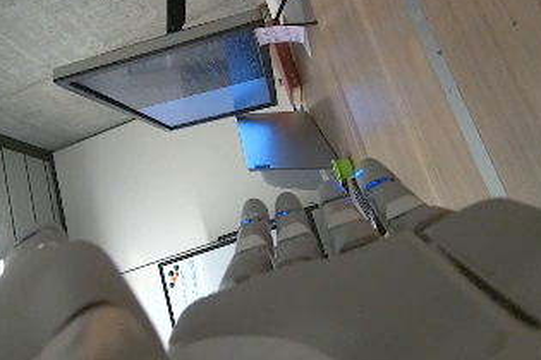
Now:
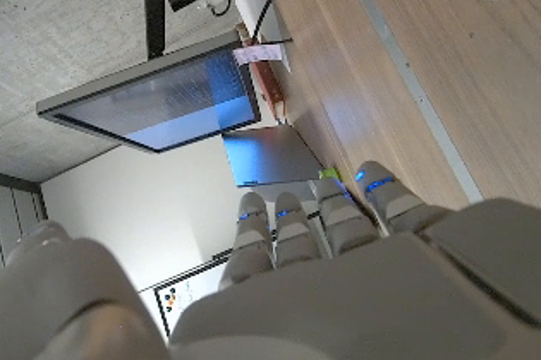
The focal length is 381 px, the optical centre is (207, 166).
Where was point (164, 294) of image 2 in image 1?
[168, 269]
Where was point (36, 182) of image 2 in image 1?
[49, 151]
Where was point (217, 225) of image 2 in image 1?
[225, 206]
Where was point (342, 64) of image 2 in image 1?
[368, 50]
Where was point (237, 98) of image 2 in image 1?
[255, 80]
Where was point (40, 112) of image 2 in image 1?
[56, 79]
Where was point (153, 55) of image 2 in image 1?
[172, 30]
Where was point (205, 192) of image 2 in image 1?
[215, 173]
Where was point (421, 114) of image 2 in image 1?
[449, 106]
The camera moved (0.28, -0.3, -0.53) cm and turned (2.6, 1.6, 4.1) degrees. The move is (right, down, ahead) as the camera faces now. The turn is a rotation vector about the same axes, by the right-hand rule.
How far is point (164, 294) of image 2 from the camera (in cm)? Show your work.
Match in image 1: (168, 269)
Lens distortion: small, but non-square pixels can throw off triangulation
Estimated depth ≈ 215.9 cm
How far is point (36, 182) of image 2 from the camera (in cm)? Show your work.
Match in image 1: (49, 151)
Lens distortion: small
With the camera's turn undone = (49, 151) rotated by (-2.6, -1.6, -4.1) degrees = (36, 180)
Parallax in y = 180 − 182 = -2 px, too small to triangulate
Estimated depth ≈ 260.9 cm
